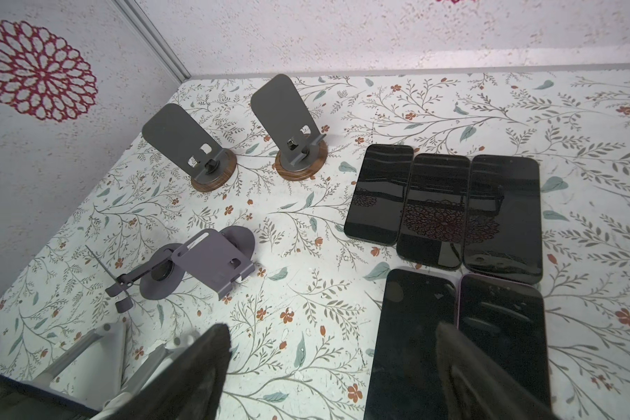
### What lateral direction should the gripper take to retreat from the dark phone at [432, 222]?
Left

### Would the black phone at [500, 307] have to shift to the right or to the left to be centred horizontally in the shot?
Left

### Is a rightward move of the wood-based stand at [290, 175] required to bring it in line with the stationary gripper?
Yes

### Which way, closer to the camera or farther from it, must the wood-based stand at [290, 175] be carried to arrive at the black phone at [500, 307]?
Closer

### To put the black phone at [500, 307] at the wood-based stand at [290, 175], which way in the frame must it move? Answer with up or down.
Up

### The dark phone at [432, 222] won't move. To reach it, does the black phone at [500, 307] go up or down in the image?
Up

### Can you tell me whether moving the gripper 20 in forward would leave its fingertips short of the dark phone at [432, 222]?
No

